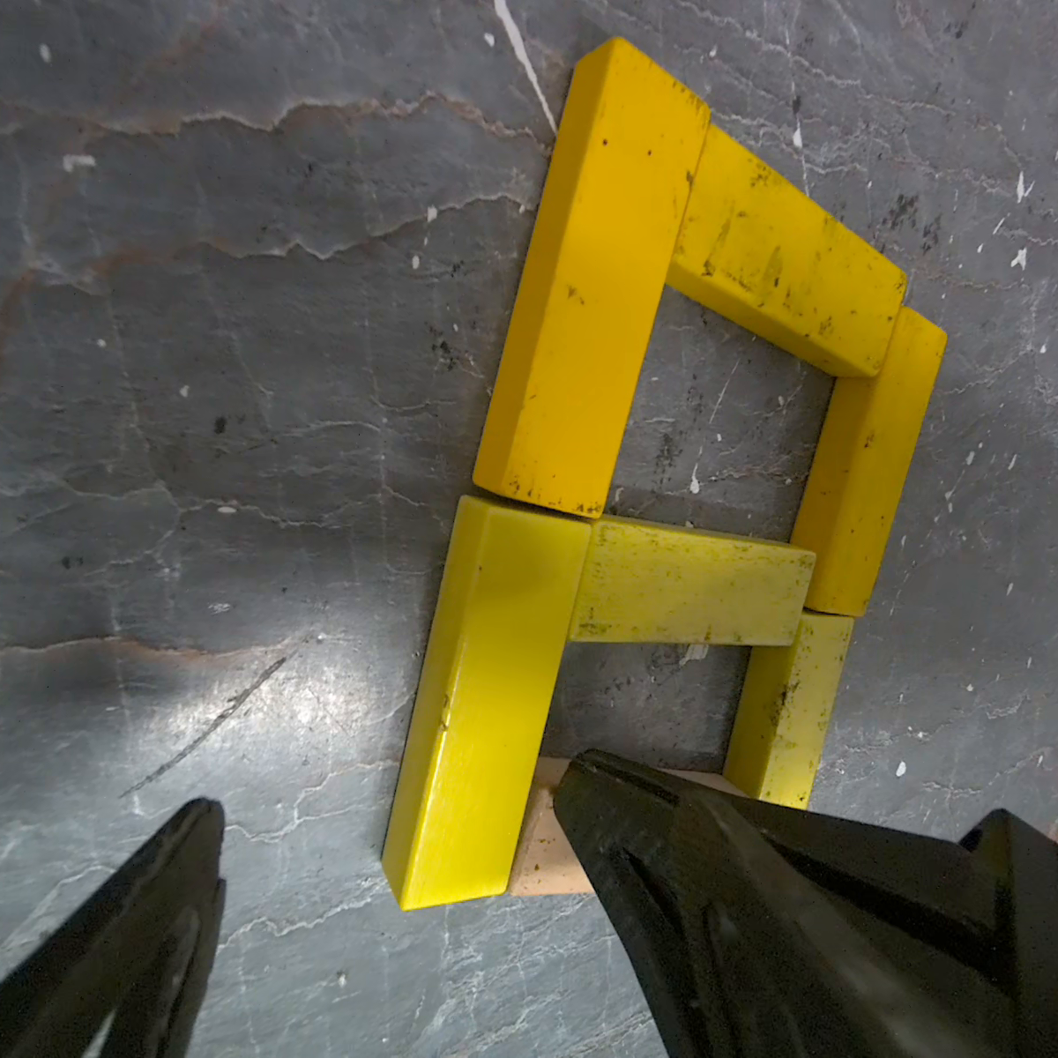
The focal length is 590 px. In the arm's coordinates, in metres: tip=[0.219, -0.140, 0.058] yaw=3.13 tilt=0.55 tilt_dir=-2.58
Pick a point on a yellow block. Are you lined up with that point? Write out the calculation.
Yellow block: at (633, 122)
Spot straight below the gripper: (357, 704)
Offset right in the picture ≈ 0.057 m
Offset up in the picture ≈ 0.118 m
Picture right, in the arm's axes = (cos(yaw), sin(yaw)) = (cos(3.13), sin(3.13)) = (-1.000, 0.012)
Picture up, in the arm's axes = (-sin(yaw), cos(yaw)) = (-0.012, -1.000)
Move = offset right × picture right + offset up × picture up = 0.057 × (-1.000, 0.012) + 0.118 × (-0.012, -1.000) = (-0.058, -0.117) m
New position = tip + move = (0.219, -0.140) + (-0.058, -0.117) = (0.161, -0.257) m
Length of the move = √((-0.058)² + (-0.117)²) = 0.131 m
Lined up (within 0.02 m)? 0.131 ≥ 0.02, so no
